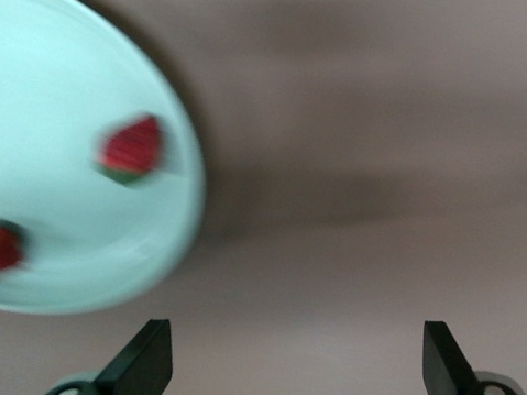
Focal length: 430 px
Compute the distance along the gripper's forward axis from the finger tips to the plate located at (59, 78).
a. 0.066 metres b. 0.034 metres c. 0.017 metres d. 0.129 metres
a
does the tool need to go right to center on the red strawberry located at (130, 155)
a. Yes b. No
b
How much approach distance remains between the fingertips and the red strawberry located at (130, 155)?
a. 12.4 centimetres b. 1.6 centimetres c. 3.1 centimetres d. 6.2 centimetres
d
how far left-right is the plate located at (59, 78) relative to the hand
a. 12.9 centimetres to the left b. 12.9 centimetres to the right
a
